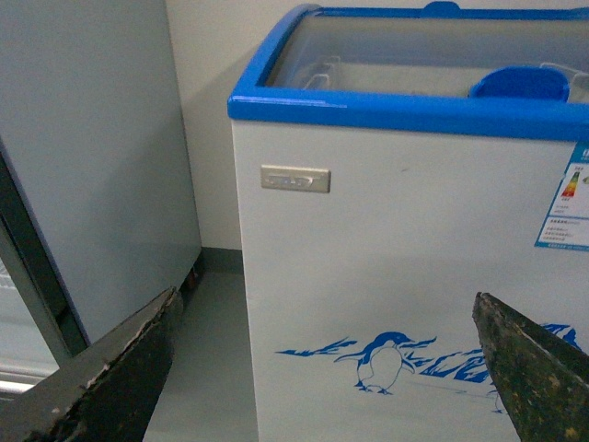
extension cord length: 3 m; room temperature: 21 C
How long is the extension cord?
The extension cord is 3 m long.
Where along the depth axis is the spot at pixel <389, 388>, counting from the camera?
Roughly 20.4 inches from the viewpoint.
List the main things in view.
chest freezer, tall grey panel, wall, floor, gripper jaws
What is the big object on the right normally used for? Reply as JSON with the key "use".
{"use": "keeping food frozen or cold"}
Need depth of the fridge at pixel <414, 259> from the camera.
15.6 inches, roughly.
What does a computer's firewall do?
Filters network traffic
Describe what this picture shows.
A white chest freezer with a blue rim and penguin drawings stands against a pale wall, beside a tall grey panel, with dark gripper jaws in the foreground.
